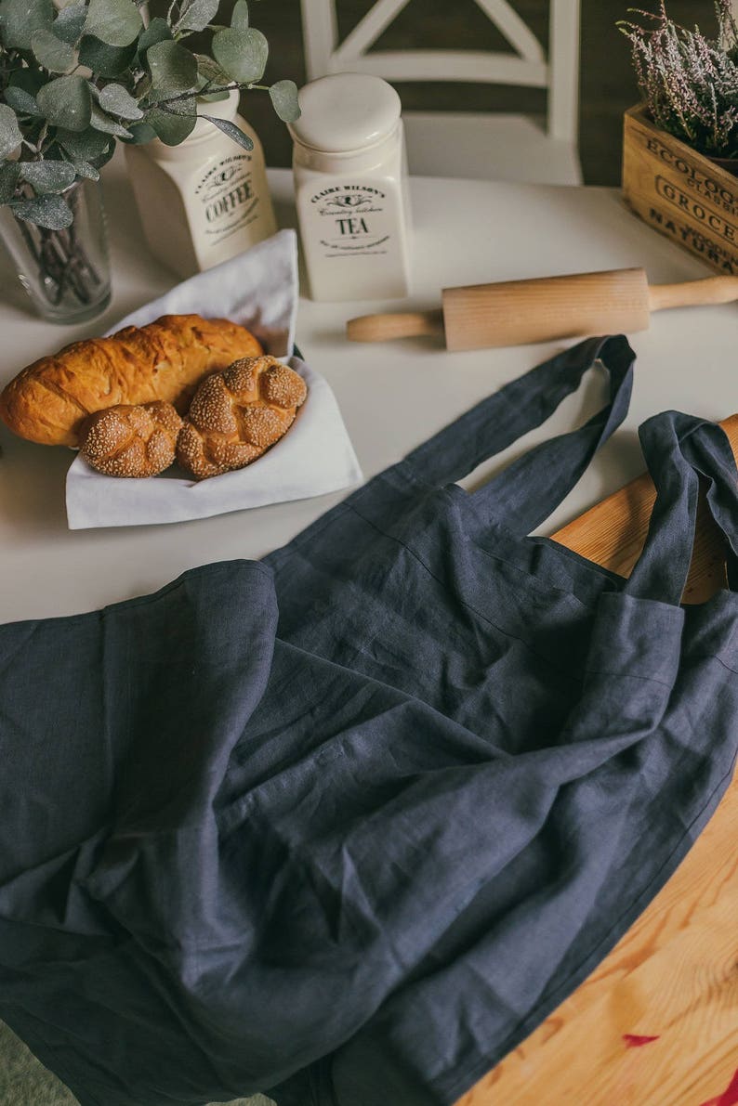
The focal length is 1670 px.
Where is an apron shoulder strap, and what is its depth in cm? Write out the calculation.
Pixel: (521, 417)
Opposite edges: (435, 486), (634, 357)
Span in pixels = √((634 − 435)² + (486 − 357)²) = 237 px
Real span ≈ 18.1 cm
Depth = focal length × real span ÷ span in pixels = 1670 × 18.1 ÷ 237 = 127.5 cm
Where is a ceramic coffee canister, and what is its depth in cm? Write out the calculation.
Pixel: (203, 192)
Opposite edges: (183, 277), (230, 93)
Span in pixels = √((230 − 183)² + (277 − 93)²) = 190 px
Real span ≈ 15.3 cm
Depth = focal length × real span ÷ span in pixels = 1670 × 15.3 ÷ 190 = 134.5 cm
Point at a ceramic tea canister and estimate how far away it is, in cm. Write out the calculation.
Pixel: (352, 188)
Opposite edges: (343, 73), (361, 299)
Span in pixels = √((361 − 343)² + (299 − 73)²) = 227 px
Real span ≈ 17.6 cm
Depth = focal length × real span ÷ span in pixels = 1670 × 17.6 ÷ 227 = 129.5 cm
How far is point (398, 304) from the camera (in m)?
1.383
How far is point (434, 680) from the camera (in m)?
1.129
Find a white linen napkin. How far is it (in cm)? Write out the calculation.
Pixel: (281, 464)
Opposite edges: (173, 520), (295, 232)
Span in pixels = √((295 − 173)² + (520 − 232)²) = 313 px
Real span ≈ 23.1 cm
Depth = focal length × real span ÷ span in pixels = 1670 × 23.1 ÷ 313 = 123.2 cm
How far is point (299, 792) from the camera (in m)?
1.071
